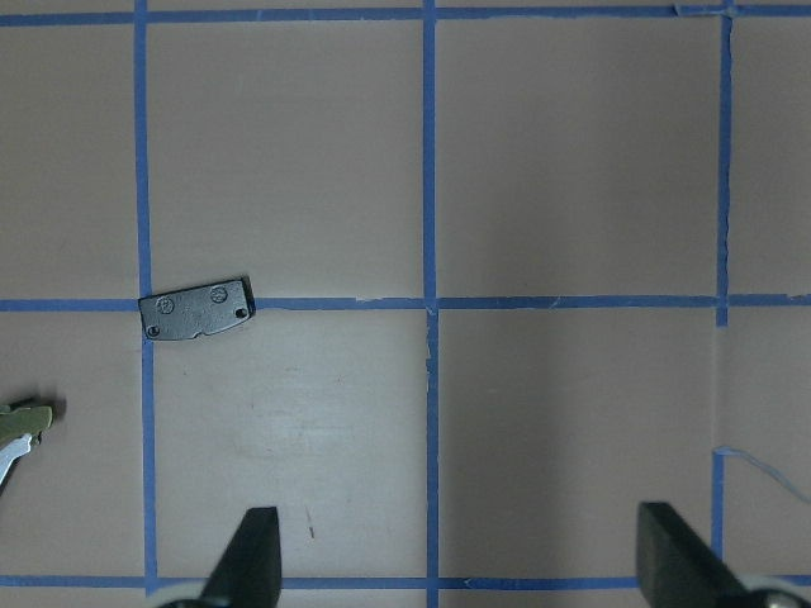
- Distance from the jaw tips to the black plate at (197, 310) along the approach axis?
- around 32.7 cm
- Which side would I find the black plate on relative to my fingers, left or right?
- left
